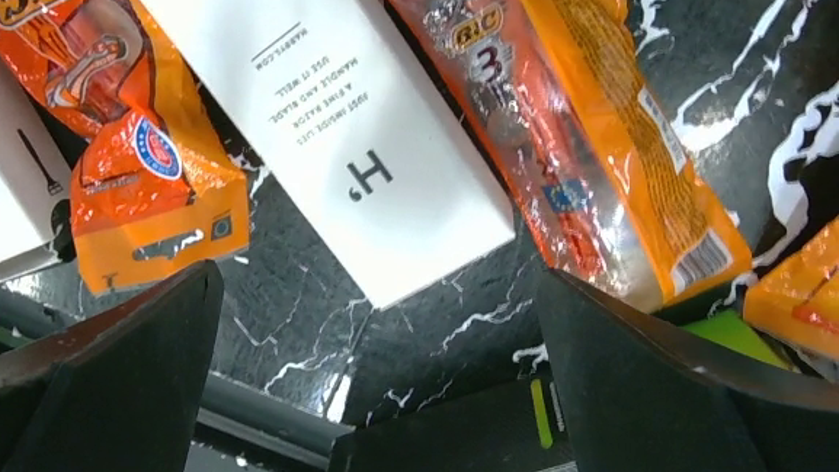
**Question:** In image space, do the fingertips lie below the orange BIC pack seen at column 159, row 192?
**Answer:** yes

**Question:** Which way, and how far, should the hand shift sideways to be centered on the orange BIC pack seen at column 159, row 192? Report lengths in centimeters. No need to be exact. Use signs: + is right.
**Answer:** -8

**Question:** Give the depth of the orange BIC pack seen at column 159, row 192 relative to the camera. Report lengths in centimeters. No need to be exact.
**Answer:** 20

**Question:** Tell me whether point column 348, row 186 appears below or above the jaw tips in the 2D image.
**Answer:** above

